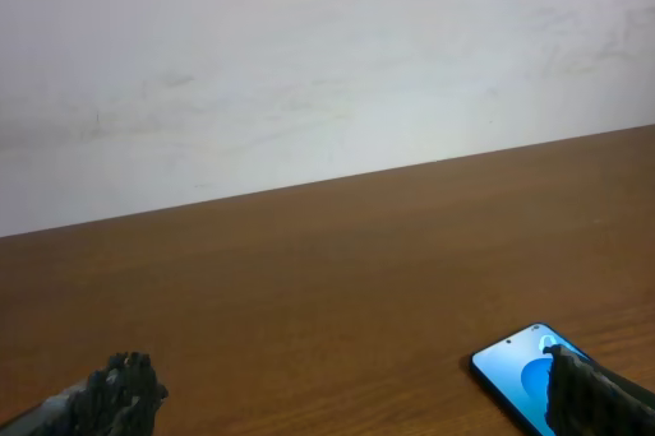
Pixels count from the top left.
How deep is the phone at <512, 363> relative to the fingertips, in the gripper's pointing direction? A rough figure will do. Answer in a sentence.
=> In the gripper's forward direction, the gap from the tips to the phone at <512, 363> measures 6 in.
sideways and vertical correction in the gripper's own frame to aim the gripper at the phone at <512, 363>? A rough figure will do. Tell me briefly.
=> Shift 4 in right and 6 in down.
